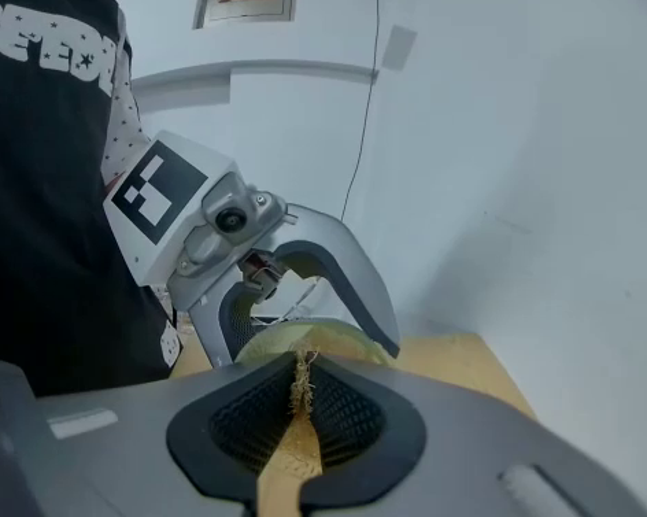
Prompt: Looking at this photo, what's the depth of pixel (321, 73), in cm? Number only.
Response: 75.6

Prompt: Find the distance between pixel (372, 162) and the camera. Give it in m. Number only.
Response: 0.975

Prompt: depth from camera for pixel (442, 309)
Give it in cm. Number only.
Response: 55.5

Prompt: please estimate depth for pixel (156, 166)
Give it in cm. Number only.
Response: 9.6

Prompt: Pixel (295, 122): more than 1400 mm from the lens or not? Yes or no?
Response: No

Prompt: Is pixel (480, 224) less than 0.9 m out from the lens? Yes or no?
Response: Yes

